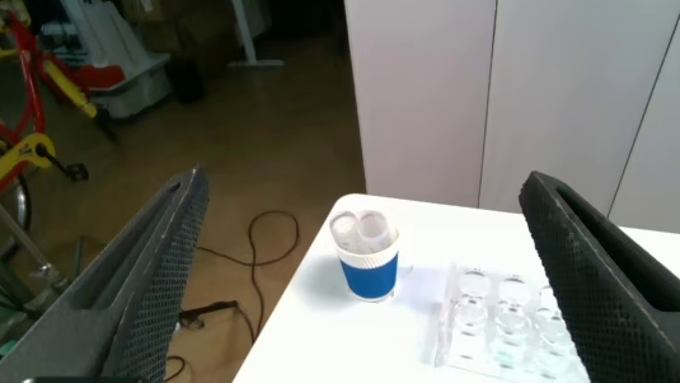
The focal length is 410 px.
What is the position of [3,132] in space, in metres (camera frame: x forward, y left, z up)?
(1.983, 1.687, 0.293)

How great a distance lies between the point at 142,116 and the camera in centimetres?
298.2

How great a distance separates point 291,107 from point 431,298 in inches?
93.09

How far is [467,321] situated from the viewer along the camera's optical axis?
0.386 metres

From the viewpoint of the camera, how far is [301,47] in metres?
3.569

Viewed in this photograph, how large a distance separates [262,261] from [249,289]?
153mm

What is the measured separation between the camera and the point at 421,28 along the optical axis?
1075mm

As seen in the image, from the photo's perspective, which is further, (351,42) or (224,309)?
(224,309)

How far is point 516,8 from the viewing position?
3.520ft

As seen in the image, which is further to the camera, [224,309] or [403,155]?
[224,309]

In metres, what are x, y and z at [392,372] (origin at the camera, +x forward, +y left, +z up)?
(0.420, -0.053, -0.185)

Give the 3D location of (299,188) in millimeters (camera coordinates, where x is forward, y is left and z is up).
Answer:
(2002, 200, 12)

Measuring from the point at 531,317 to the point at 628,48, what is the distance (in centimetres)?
96.6

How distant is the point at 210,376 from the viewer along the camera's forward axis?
1.262 meters

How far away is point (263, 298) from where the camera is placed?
4.905 feet

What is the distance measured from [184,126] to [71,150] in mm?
785

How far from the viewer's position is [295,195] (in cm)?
196.9

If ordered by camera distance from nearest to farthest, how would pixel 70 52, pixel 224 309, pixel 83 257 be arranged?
pixel 224 309
pixel 83 257
pixel 70 52

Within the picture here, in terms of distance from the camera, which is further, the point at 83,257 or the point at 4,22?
the point at 4,22

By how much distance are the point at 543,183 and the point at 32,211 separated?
273.2 cm

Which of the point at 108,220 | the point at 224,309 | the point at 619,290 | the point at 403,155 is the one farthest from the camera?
the point at 108,220

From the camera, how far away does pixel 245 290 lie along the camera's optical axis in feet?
4.985

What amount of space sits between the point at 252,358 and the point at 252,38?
3.608m
